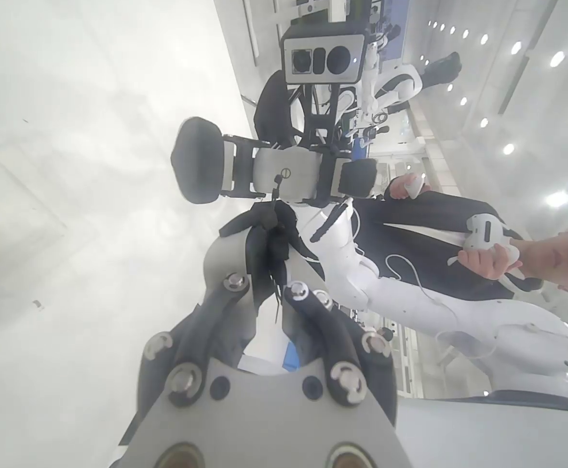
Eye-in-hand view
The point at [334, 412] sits 53 millimetres from the camera.
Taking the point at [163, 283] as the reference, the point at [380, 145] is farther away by 5394 millimetres.
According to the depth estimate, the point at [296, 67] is 181 millimetres from the camera.
